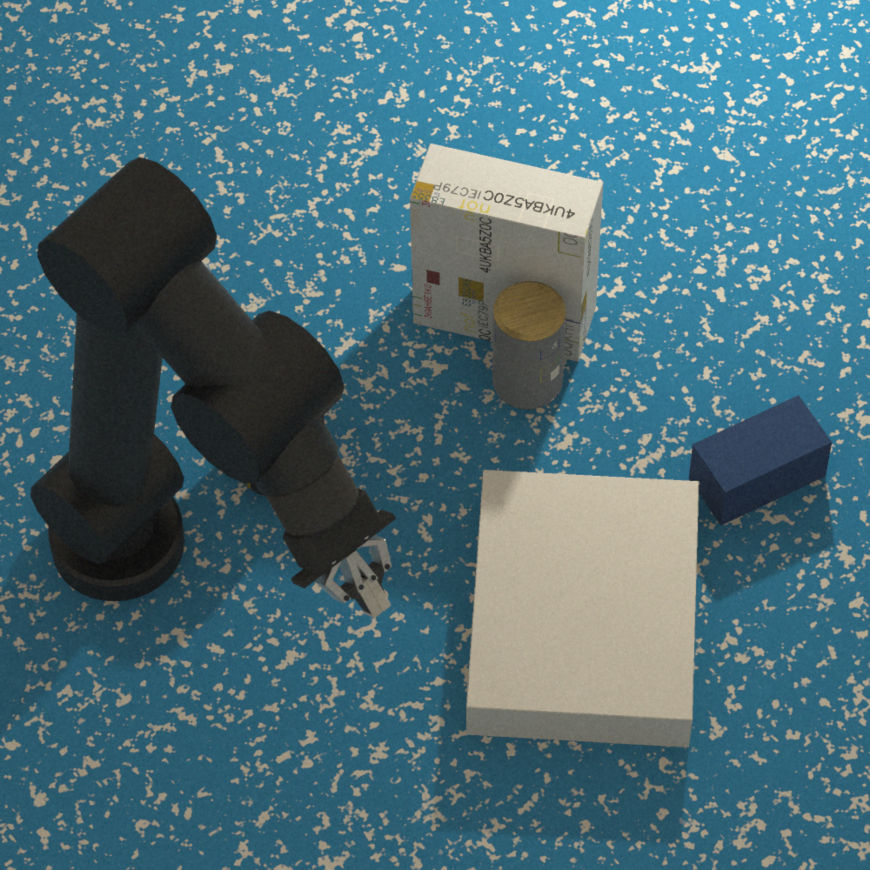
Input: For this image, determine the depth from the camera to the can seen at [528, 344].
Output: roughly 278cm
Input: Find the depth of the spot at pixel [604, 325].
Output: roughly 293cm
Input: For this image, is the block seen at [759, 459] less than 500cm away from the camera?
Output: yes
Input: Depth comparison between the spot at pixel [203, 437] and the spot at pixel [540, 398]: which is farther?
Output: the spot at pixel [540, 398]
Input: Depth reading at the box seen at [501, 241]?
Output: roughly 278cm
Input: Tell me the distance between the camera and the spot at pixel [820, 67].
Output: roughly 309cm
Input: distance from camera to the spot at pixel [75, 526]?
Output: roughly 269cm
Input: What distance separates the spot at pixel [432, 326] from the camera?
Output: roughly 292cm
